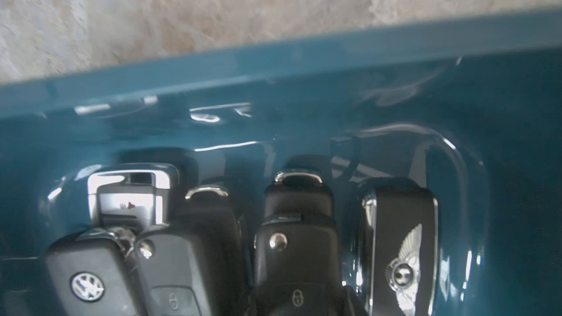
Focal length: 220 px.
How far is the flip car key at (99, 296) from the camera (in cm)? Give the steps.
Physical span: about 3.3 cm
Edges: (61, 304), (134, 289)
Span in the image = sqrt((134 - 61)^2 + (304 - 289)^2) = 75 px
Distance = focal length * physical span / span in the image = 220 * 3.3 / 75 = 9.7 cm
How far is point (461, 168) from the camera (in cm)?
10.1
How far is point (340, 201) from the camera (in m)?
0.109
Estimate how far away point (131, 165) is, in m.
0.106
